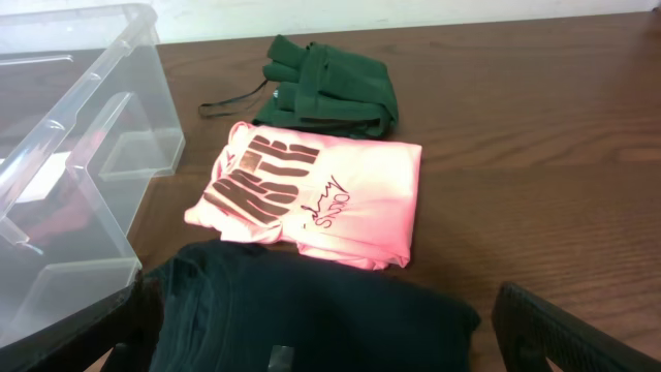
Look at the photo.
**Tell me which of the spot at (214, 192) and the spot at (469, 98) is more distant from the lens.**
the spot at (469, 98)

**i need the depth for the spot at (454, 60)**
~46.8 cm

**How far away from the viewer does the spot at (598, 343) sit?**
~6.3 cm

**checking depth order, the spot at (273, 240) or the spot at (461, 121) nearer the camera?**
the spot at (273, 240)

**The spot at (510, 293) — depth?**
~8.9 cm

